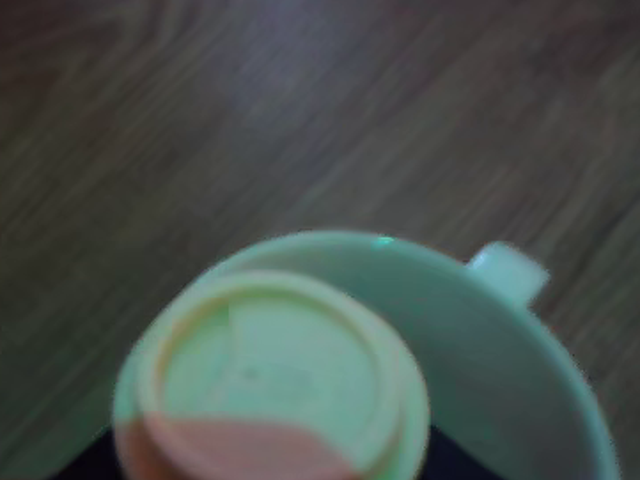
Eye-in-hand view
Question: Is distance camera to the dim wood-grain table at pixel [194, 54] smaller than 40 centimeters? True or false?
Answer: true

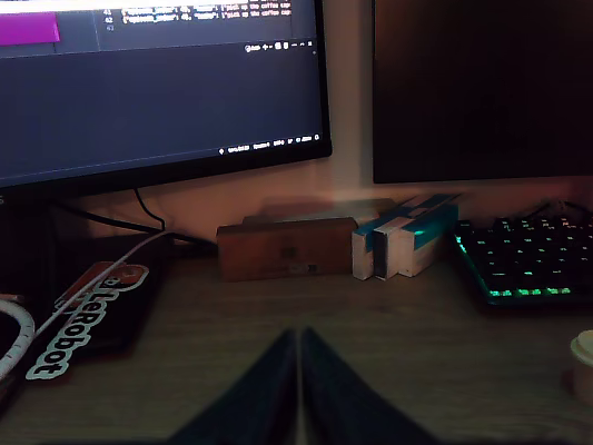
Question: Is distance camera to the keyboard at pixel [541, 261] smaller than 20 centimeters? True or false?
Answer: false

